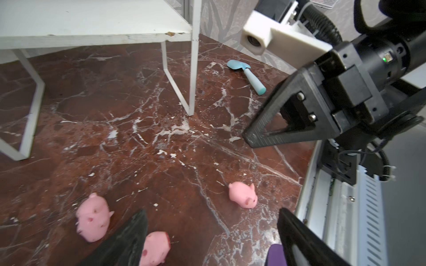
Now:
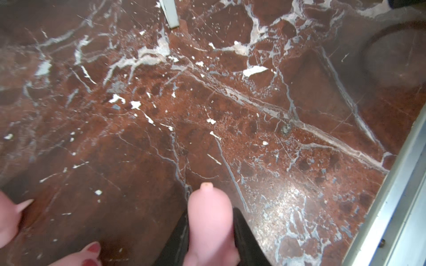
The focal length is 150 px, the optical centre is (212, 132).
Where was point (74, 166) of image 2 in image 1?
[139, 190]
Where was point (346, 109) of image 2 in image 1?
[279, 157]
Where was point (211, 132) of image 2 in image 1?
[217, 169]
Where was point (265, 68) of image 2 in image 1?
[240, 138]
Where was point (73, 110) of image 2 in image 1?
[135, 158]
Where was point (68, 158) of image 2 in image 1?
[134, 186]
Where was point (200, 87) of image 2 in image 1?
[208, 146]
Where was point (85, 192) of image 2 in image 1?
[147, 205]
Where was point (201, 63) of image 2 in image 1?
[207, 134]
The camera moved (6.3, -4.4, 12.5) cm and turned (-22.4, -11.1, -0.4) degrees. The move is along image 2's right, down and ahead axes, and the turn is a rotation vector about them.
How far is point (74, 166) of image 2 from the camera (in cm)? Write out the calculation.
Same point in image 1: (139, 190)
Lens distortion: small
Without the rotation = (139, 190) rotated by (22.4, 11.1, 0.4) degrees = (176, 127)
Parallax in x = 176 - 74 = 102 px
Pixels from centre = 176 - 212 = -36 px
Depth = (focal length · move right - pixels from centre · move ahead) / parallax = (150 · 6.3 - (-36) · 12.5) / 102 = (945 - (-450)) / 102 = 1395 / 102 = 13.7 cm
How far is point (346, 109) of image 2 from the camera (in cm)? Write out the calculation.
Same point in image 1: (279, 157)
Lens distortion: small
Without the rotation = (279, 157) rotated by (22.4, 11.1, 0.4) degrees = (319, 97)
Parallax in x = 319 - 346 = -27 px
Pixels from centre = 319 - 212 = 107 px
Depth = (focal length · move right - pixels from centre · move ahead) / parallax = (150 · 6.3 - 107 · 12.5) / (-27) = (945 - 1337.5) / (-27) = -392.5 / (-27) = 14.5 cm
